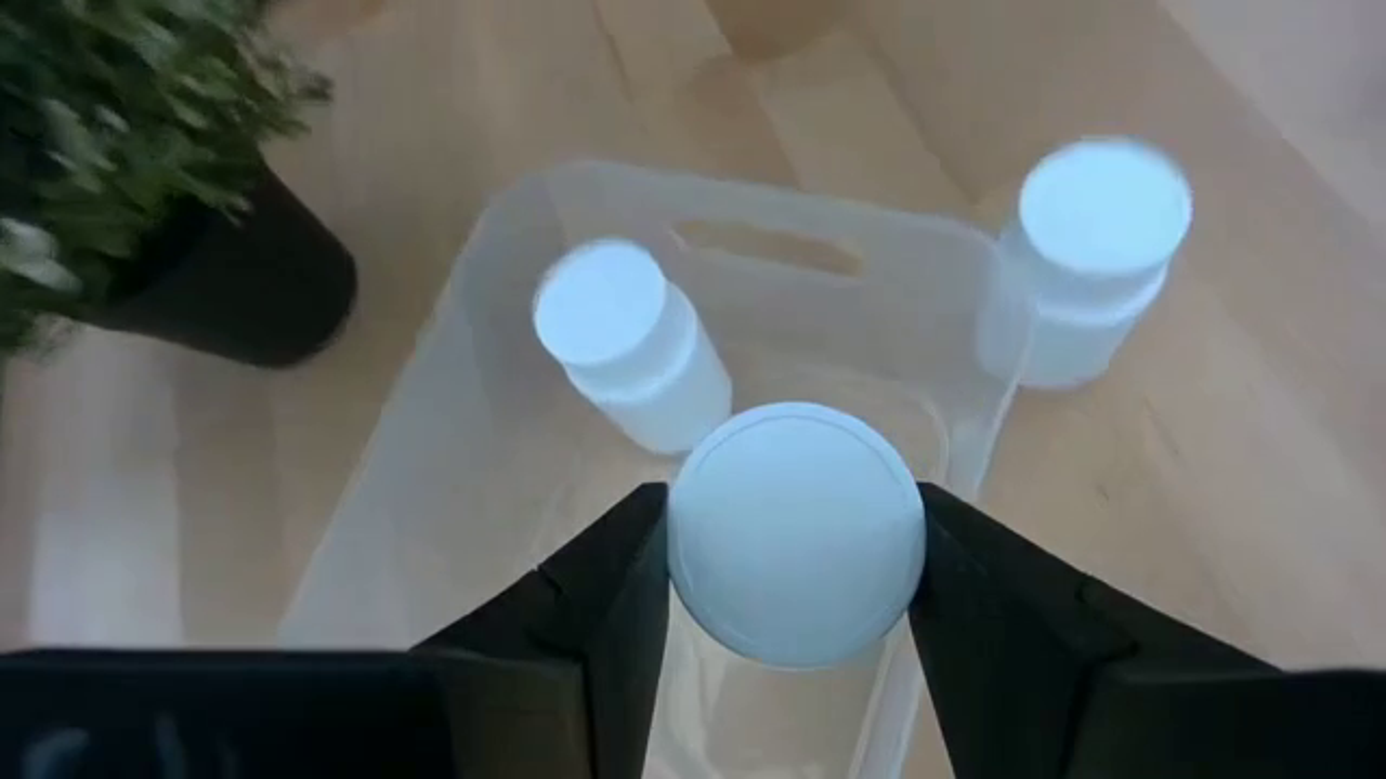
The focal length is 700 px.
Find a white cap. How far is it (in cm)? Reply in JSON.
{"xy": [795, 507], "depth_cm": 9.3}
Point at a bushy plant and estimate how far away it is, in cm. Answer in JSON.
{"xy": [152, 87], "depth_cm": 16.5}
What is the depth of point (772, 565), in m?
0.092
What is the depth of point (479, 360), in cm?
26.9
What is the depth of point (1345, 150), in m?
0.216
